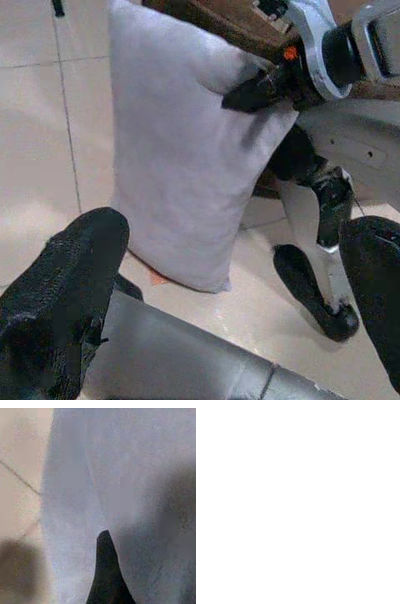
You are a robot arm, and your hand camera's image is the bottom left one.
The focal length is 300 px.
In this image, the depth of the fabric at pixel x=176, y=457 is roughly 6.5 cm.
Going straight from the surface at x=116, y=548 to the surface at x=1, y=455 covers 62.8 cm.
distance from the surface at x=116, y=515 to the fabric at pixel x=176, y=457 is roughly 1.8 cm
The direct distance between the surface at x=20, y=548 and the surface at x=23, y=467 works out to 16.9 cm.
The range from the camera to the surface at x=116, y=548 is 6.6 cm.
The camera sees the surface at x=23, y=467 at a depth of 64.5 cm.
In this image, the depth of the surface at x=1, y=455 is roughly 64.9 cm.
